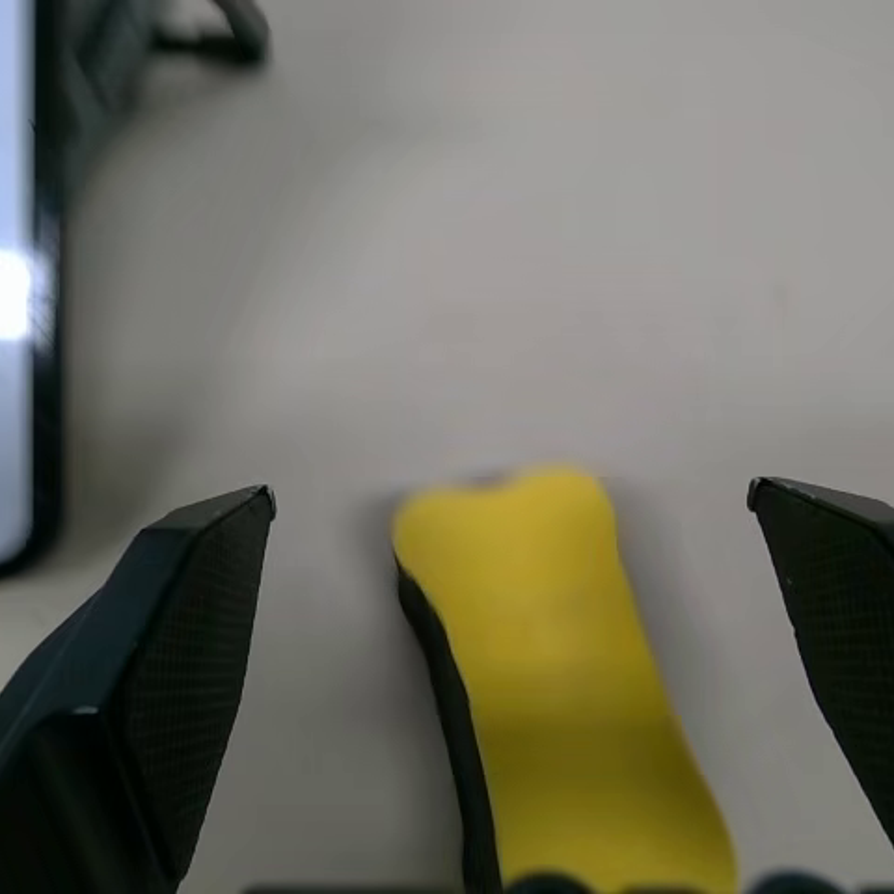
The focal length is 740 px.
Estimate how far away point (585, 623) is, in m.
0.129
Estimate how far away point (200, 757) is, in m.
0.075
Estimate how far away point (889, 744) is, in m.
0.075
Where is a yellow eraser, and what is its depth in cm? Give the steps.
Position in the image: (565, 671)
Edges: (473, 726), (655, 667)
Span in the image = sqrt((655 - 473)^2 + (726 - 667)^2) = 191 px
Real span ≈ 3.4 cm
Depth = focal length * real span / span in the image = 740 * 3.4 / 191 = 13.2 cm
